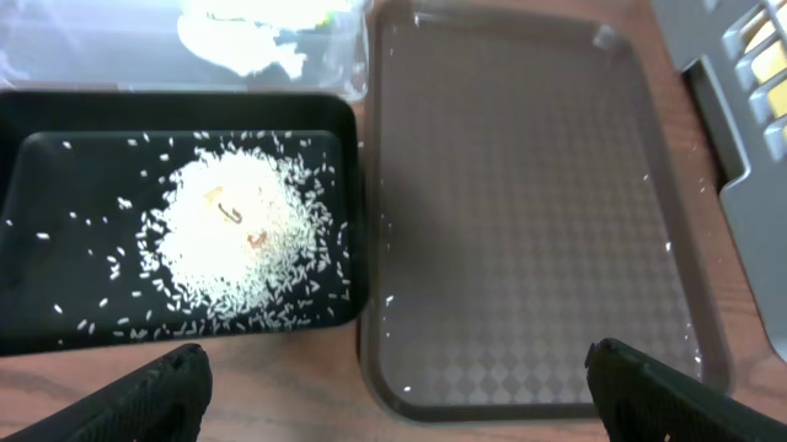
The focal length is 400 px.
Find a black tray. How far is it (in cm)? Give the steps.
Location: (62, 179)
Edge pixels: (183, 93), (183, 337)
Size in pixels = 337 − 93 = 244 px
Real size ≈ 18.5 cm
Distance from the camera = focal length × real size ÷ size in pixels = 400 × 18.5 ÷ 244 = 30.3 cm
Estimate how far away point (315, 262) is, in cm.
31.1
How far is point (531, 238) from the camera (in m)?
0.348
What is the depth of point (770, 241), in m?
0.354
